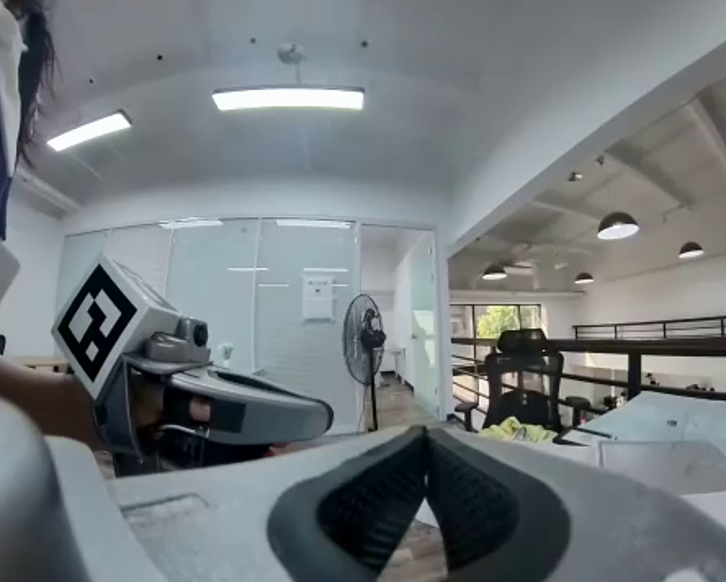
What depth would a depth sensor at the camera report for pixel (506,121), in m? roughly 1.72 m
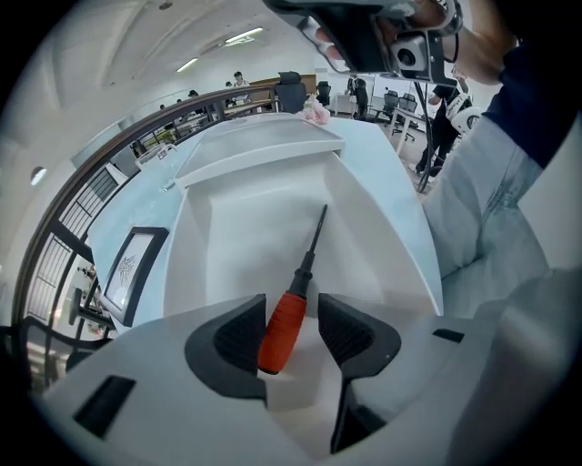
What depth would a depth sensor at the camera report for the open white box near (219,247), in m? roughly 0.15 m
